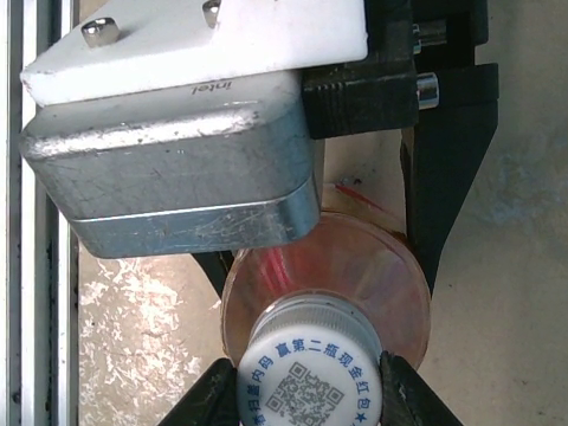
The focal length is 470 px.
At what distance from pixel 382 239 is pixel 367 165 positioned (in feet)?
0.490

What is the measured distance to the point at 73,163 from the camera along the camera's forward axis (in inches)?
2.61

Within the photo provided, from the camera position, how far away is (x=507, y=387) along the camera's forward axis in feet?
0.870

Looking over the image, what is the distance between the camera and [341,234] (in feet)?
0.414

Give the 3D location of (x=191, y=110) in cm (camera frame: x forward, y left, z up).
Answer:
(6.4, 1.3, 1.4)

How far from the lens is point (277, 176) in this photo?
6.7 cm

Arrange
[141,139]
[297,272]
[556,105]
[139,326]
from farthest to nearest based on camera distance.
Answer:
1. [139,326]
2. [556,105]
3. [297,272]
4. [141,139]

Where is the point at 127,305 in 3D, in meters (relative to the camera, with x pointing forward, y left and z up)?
(0.288, 0.096, -0.057)

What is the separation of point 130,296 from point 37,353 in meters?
0.073

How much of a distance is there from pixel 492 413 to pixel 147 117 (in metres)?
0.280

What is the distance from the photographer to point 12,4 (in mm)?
292

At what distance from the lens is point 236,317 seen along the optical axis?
134 mm

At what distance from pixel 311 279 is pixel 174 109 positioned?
70mm

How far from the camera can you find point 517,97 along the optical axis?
0.261 metres

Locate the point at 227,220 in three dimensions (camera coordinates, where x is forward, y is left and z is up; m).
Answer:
(0.071, 0.009, -0.001)

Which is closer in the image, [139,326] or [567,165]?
[567,165]

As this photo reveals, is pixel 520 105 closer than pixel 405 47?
No

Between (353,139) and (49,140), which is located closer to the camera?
(49,140)

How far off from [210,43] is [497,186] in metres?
0.237

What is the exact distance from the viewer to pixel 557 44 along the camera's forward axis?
0.846ft

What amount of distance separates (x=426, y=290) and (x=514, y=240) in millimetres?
157

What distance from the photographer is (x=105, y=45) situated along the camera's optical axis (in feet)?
0.240

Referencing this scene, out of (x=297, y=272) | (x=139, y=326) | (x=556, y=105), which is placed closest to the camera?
(x=297, y=272)
